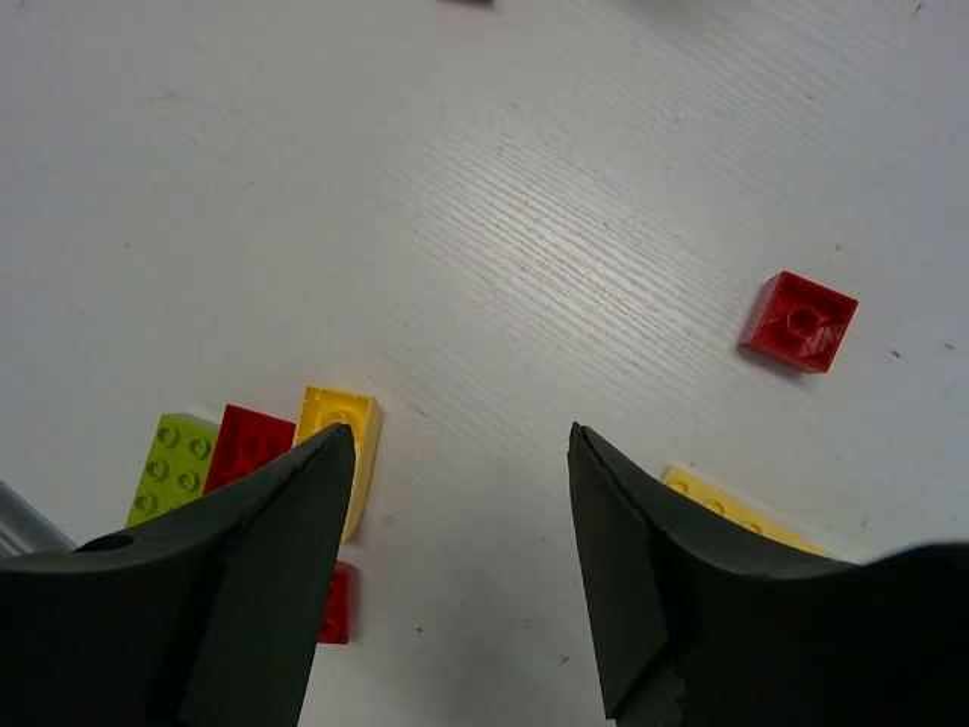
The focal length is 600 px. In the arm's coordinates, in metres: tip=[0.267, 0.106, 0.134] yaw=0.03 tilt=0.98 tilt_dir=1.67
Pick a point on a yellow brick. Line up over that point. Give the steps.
Yellow brick: at (327, 408)
Spot straight below the gripper: (498, 432)
Offset right in the image ≈ -0.074 m
Offset up in the image ≈ 0.010 m
Image right, in the arm's axes = (cos(yaw), sin(yaw)) = (cos(0.03), sin(0.03)) = (1.000, 0.030)
Image up, in the arm's axes = (-sin(yaw), cos(yaw)) = (-0.030, 1.000)
Move = offset right · image right + offset up · image up = -0.074 · (1.000, 0.030) + 0.010 · (-0.030, 1.000) = (-0.074, 0.008) m
New position = tip + move = (0.267, 0.106) + (-0.074, 0.008) = (0.193, 0.114) m
Length of the move = √((-0.074)² + 0.008²) = 0.074 m
Lined up before the move (within 0.02 m)? 0.074 ≥ 0.02, so no
